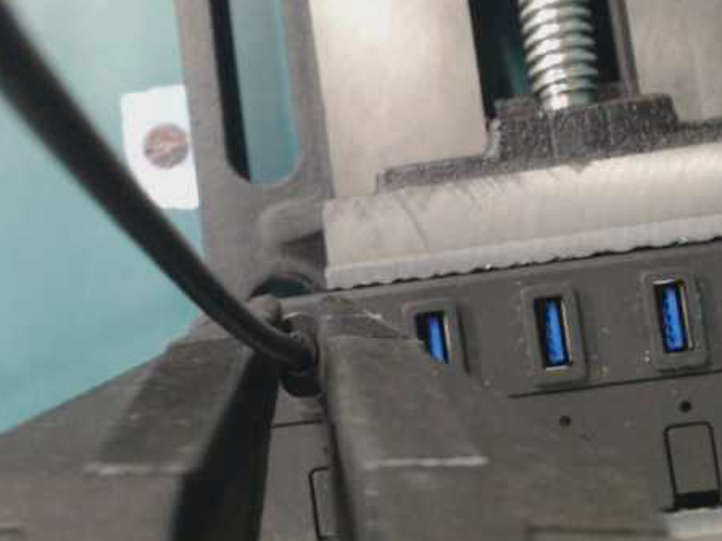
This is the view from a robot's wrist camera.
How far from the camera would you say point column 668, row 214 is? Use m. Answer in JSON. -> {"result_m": 0.188}
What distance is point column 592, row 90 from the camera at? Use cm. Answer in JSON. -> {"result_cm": 20.4}
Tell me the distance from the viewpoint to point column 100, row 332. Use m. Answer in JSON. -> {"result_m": 0.246}
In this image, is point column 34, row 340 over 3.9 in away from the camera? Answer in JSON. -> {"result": true}
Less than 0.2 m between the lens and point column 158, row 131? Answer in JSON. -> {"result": false}
